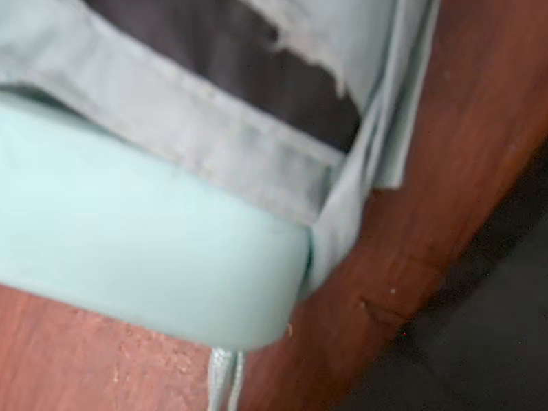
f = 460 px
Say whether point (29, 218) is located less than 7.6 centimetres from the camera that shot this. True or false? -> True
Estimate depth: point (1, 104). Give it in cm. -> It's roughly 6.0 centimetres from the lens.
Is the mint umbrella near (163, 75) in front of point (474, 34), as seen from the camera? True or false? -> True
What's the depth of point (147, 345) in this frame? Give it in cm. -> Looks like 10.4 centimetres.
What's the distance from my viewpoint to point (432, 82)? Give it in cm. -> Looks like 9.1 centimetres.
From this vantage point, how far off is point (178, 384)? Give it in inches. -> Somewhere near 4.1 inches.
